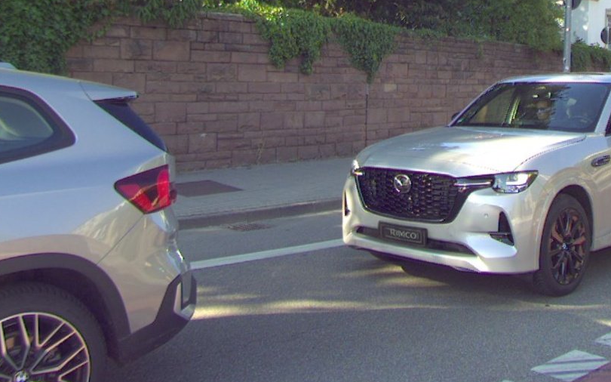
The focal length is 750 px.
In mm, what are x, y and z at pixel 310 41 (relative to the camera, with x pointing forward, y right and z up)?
(12833, 90, 2486)

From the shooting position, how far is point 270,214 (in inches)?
364

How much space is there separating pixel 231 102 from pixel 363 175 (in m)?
6.38

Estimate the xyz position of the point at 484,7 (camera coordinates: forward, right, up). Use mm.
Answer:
(19529, 4853, 4736)

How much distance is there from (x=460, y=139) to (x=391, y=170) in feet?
1.91

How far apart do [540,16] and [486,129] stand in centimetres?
1441

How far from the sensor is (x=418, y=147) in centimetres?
578

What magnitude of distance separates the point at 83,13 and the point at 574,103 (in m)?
6.49

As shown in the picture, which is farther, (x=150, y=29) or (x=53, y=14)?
(x=150, y=29)

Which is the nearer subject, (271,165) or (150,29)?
(150,29)

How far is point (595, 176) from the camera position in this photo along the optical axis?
572 cm

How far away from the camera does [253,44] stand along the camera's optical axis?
1221 cm

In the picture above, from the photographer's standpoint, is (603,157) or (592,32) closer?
(603,157)

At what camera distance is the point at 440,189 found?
5490 millimetres

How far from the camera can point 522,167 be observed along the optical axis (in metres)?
5.20

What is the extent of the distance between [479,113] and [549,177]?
6.90 feet

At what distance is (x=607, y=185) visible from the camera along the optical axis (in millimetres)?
5850

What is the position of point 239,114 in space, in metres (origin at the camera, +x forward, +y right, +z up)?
(12.21, -1.05, 1.20)

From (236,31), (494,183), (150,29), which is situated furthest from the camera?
(236,31)

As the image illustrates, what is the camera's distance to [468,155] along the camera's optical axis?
5375 mm

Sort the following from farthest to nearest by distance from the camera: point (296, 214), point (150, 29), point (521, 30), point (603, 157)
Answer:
point (521, 30) > point (150, 29) > point (296, 214) > point (603, 157)

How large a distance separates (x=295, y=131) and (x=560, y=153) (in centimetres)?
794

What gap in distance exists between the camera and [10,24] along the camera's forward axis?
9411 millimetres
